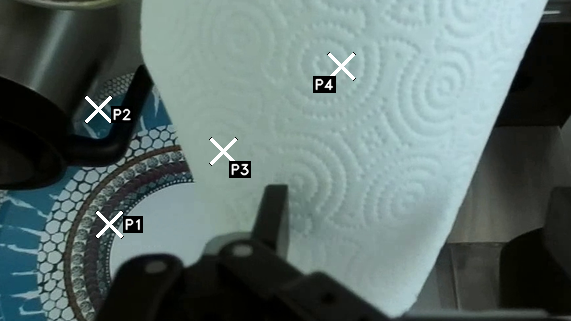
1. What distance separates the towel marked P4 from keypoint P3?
~50 mm
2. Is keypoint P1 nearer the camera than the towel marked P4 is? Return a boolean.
False
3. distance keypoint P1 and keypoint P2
~127 mm
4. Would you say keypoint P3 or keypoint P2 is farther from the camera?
Keypoint P2
